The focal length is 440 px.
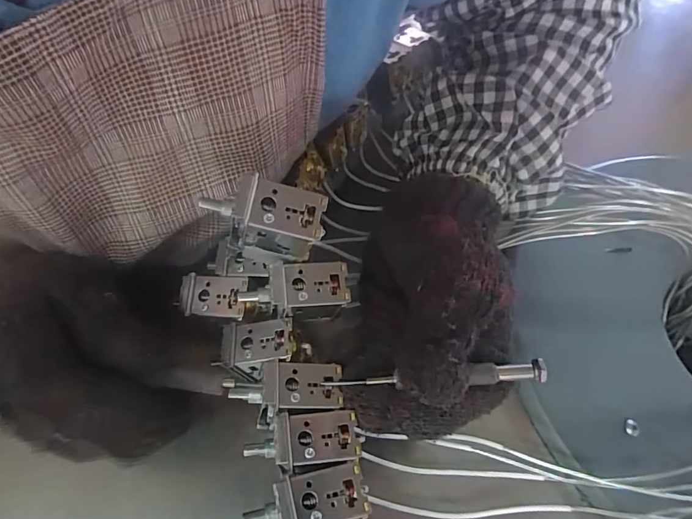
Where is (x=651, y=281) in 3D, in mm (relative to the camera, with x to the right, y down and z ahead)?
(209, 17, 324)

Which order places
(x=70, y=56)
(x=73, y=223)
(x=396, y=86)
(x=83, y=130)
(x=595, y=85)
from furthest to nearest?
1. (x=396, y=86)
2. (x=595, y=85)
3. (x=73, y=223)
4. (x=83, y=130)
5. (x=70, y=56)

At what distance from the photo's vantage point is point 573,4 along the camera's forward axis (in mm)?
260

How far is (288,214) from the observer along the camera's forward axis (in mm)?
186

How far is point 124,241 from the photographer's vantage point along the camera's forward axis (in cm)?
21.8

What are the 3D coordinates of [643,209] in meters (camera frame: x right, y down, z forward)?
(0.169, -0.027, 0.273)

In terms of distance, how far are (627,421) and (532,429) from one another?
0.052m

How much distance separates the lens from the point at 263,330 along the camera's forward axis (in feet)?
0.713

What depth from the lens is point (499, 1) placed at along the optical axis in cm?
25.9

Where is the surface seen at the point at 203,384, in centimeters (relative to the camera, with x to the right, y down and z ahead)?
(-6.5, 5.7, 18.7)

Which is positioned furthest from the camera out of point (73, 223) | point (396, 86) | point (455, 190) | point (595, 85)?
point (396, 86)

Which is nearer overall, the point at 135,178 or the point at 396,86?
the point at 135,178

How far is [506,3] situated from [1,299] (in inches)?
11.43

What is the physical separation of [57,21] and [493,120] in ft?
0.630

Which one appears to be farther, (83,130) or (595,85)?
(595,85)

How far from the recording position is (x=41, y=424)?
149 millimetres

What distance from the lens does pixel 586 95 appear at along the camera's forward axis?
0.259 metres

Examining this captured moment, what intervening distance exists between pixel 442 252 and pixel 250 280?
0.317ft

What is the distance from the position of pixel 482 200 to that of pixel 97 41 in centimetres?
18.4

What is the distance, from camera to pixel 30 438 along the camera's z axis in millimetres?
151

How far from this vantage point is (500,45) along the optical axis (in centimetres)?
26.0

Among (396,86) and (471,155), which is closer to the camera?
(471,155)

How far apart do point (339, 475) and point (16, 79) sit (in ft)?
0.635
